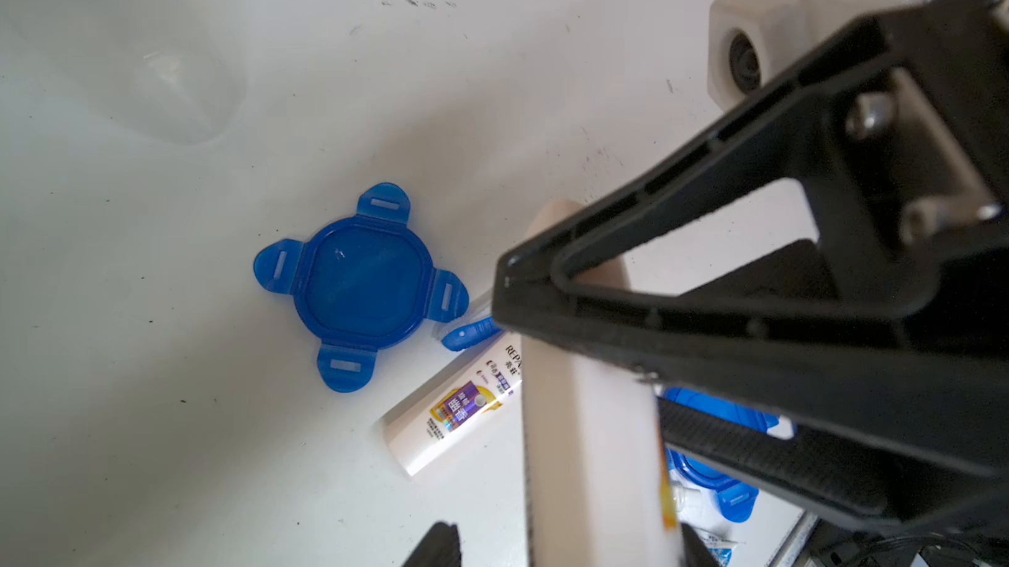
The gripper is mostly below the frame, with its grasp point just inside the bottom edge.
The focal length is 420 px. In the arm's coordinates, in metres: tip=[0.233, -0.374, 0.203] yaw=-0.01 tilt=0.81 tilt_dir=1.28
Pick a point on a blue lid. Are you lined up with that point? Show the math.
Blue lid: pixel (364, 283)
Going straight down, the gripper lands at: (483, 482)
Error right in the picture ≈ -0.083 m
Error up in the picture ≈ 0.115 m
Picture right, in the arm's axes = (cos(yaw), sin(yaw)) = (cos(-0.01), sin(-0.01)) = (1.000, -0.010)
Picture up, in the arm's axes = (-sin(yaw), cos(yaw)) = (0.010, 1.000)
Move = error right × picture right + error up × picture up = -0.083 × (1.000, -0.010) + 0.115 × (0.010, 1.000) = (-0.082, 0.116) m
Goal = tip + move = (0.233, -0.374) + (-0.082, 0.116) = (0.151, -0.258) m
Distance to move = √((-0.082)² + 0.116²) = 0.142 m
Lined up (within 0.02 m)? 0.142 ≥ 0.02, so no
